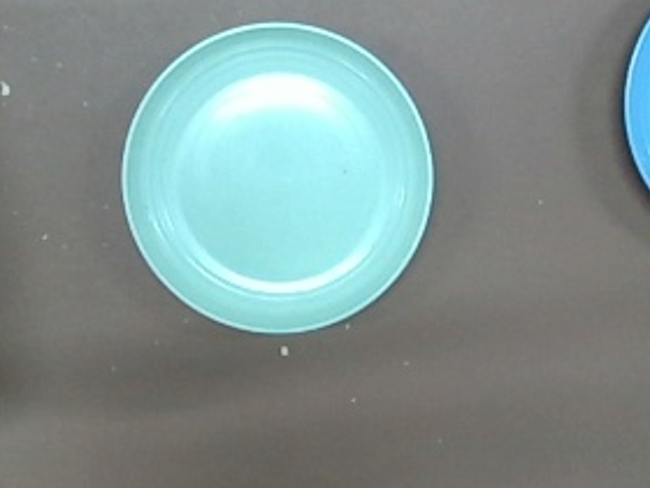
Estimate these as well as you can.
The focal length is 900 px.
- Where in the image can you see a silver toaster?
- I can't answer that: there isn't a silver toaster in the photo.
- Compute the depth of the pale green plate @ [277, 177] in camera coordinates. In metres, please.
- Roughly 0.587 m.
